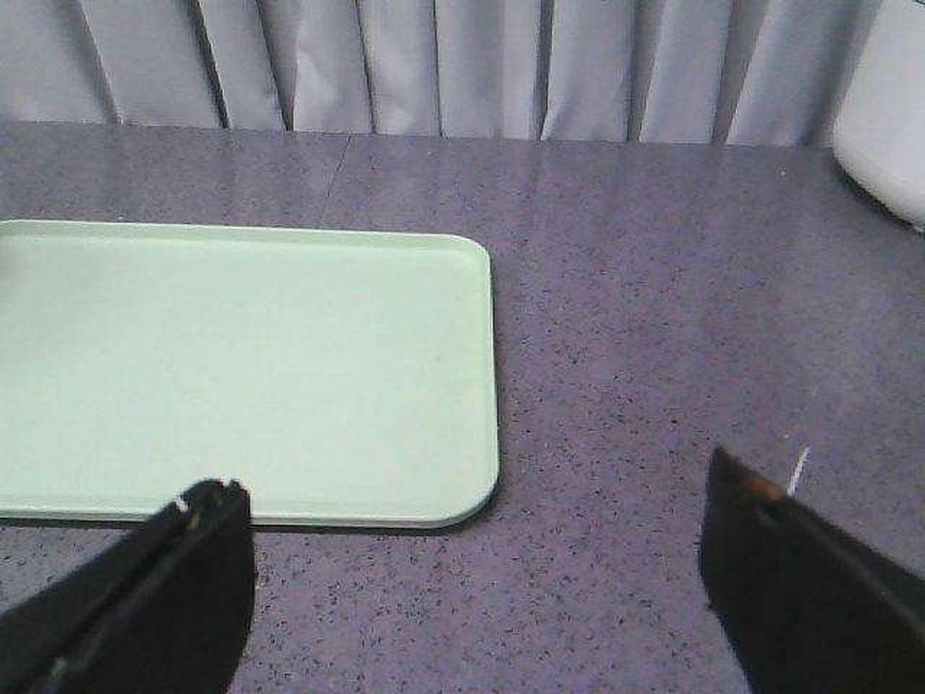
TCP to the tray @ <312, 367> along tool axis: 0.284 metres
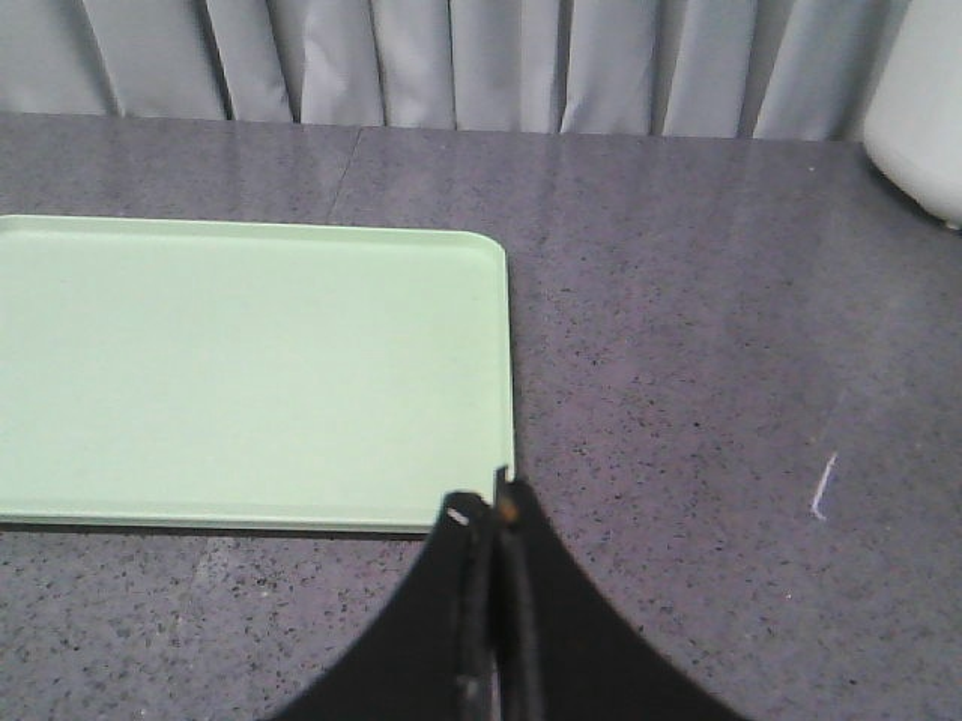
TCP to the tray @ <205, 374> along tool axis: 0.277 metres
